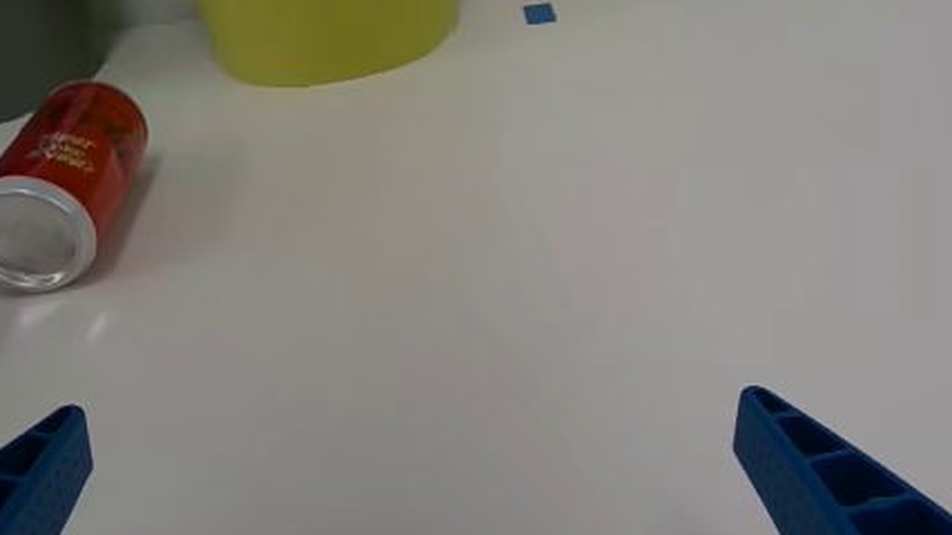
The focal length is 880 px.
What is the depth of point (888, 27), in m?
0.477
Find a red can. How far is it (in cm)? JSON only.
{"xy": [59, 183], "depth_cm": 33.8}
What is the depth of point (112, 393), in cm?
29.6
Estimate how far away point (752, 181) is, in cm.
35.9
